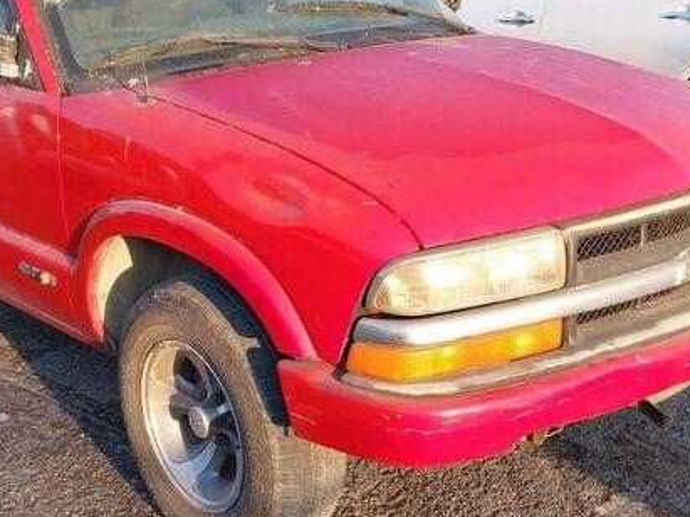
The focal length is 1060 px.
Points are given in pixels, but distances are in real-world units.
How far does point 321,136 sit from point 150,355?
828 mm

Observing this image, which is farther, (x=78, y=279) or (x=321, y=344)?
(x=78, y=279)

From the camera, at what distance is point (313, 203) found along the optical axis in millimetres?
2519

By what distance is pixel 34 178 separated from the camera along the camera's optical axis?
3.37 metres

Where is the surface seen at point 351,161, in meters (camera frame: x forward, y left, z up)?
(2.63, -0.02, 0.24)

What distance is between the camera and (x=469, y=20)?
6747mm

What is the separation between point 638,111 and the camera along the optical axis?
3062 mm

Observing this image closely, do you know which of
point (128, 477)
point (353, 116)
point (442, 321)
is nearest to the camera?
point (442, 321)

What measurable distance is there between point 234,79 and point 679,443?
1.87 meters

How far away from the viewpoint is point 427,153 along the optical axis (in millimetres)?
2687

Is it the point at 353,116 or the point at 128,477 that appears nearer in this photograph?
the point at 353,116

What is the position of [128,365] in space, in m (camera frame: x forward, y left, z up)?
(3.11, 0.64, -0.32)

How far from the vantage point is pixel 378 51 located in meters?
3.55

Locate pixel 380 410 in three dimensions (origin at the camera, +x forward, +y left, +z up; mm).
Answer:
(2436, -78, -344)

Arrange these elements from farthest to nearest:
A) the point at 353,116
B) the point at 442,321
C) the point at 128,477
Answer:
the point at 128,477
the point at 353,116
the point at 442,321

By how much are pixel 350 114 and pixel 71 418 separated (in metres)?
1.69

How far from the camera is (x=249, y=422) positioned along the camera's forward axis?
272 cm

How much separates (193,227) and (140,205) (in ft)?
0.87

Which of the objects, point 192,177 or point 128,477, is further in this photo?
point 128,477

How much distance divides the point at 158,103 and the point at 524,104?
1044 millimetres

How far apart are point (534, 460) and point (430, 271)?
1.33 m

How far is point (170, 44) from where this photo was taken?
11.1 feet

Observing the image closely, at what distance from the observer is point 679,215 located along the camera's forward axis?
9.36 ft
